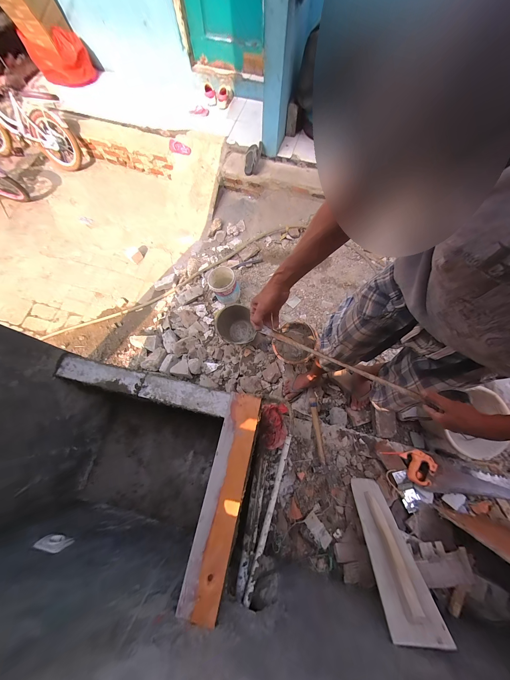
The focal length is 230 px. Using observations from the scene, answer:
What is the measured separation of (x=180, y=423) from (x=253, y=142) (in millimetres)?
2152

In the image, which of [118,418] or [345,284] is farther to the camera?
[345,284]

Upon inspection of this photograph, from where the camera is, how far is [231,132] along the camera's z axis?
1.806m

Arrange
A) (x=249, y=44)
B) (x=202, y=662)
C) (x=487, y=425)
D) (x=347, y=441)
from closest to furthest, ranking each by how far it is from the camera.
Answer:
(x=487, y=425), (x=202, y=662), (x=347, y=441), (x=249, y=44)

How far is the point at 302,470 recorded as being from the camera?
104.0 centimetres

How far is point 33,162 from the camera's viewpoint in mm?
1684

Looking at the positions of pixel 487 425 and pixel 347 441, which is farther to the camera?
pixel 347 441

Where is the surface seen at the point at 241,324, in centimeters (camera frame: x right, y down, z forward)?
(-8.2, -9.8, 143.4)

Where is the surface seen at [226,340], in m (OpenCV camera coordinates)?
(-0.162, 0.003, 1.285)

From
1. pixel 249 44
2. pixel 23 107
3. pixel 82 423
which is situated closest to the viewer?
pixel 82 423

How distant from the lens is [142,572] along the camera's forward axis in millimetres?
651

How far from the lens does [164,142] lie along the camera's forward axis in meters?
1.658

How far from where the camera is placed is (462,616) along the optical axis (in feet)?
2.518

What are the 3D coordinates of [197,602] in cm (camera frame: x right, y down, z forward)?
(-14.1, 64.7, 56.0)

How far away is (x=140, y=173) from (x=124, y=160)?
12.4 centimetres

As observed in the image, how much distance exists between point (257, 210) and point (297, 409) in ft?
5.029

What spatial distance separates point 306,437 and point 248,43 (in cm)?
282.3

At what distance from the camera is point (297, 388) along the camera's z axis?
1222 mm

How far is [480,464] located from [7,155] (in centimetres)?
347.4

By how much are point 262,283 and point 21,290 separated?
1.683 meters

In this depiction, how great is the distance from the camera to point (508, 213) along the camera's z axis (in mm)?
175

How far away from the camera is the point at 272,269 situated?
1562 mm
